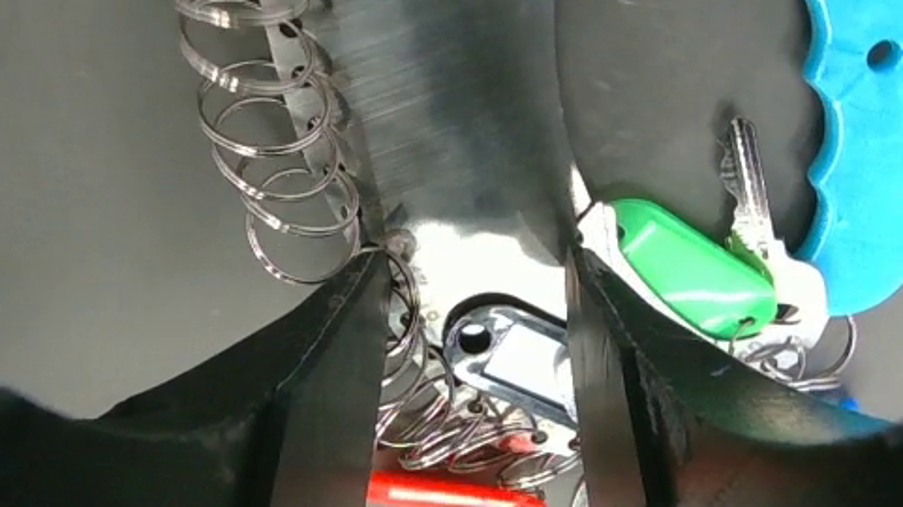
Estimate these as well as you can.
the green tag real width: 0.016 metres.
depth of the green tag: 0.154 metres.
